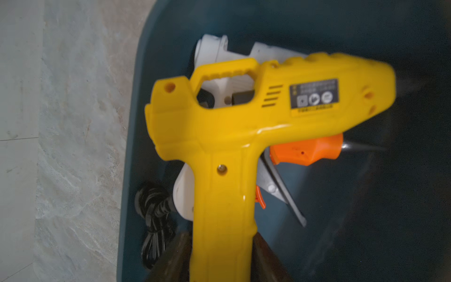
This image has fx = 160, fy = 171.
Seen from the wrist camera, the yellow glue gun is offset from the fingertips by 4.1 cm to the right.
